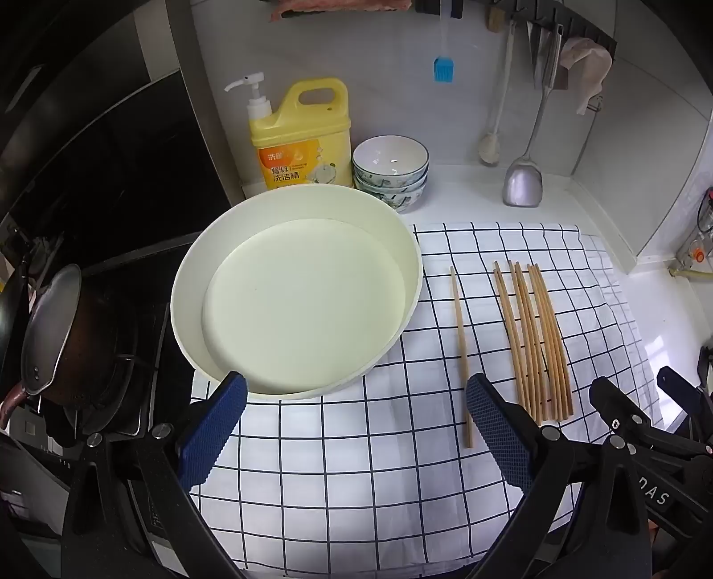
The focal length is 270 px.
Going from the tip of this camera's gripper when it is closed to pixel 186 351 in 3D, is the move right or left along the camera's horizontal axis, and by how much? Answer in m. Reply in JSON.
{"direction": "left", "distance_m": 0.167}

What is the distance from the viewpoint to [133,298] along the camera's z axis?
1.221 ft

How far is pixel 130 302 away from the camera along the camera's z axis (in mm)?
366

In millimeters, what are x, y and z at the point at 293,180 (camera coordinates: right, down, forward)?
(-93, -173, 368)

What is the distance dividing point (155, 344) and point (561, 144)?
0.854 metres

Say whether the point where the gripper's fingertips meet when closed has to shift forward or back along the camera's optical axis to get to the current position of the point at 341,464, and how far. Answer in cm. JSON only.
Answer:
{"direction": "forward", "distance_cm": 10.9}

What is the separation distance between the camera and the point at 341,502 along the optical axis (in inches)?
8.53

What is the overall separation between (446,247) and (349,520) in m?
0.373

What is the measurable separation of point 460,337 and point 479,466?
15.6 cm

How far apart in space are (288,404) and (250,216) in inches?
10.30

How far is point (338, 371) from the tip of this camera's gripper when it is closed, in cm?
15.0

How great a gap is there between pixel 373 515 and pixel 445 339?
215 mm

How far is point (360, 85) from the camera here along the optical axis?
0.328 m

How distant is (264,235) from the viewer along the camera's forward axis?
1.259 feet

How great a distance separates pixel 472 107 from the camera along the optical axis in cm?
36.0

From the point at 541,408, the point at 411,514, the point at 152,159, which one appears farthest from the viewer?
the point at 152,159

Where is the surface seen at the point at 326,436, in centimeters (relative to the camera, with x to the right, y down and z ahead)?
(-3.1, 14.3, 25.7)

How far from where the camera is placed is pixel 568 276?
0.353m

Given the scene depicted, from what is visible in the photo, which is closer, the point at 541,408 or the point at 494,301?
the point at 541,408

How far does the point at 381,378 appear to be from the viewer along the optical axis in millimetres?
290

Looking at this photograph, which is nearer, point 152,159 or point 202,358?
point 202,358

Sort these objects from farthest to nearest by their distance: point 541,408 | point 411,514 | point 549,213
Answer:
point 549,213, point 541,408, point 411,514

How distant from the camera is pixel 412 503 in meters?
0.212

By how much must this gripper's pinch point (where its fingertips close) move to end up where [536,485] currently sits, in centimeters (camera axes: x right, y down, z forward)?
(4.5, 1.2, -8.6)

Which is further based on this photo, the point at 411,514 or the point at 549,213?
the point at 549,213

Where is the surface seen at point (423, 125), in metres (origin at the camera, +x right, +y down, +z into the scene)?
(0.114, -0.297, 0.395)

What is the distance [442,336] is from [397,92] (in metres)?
0.376
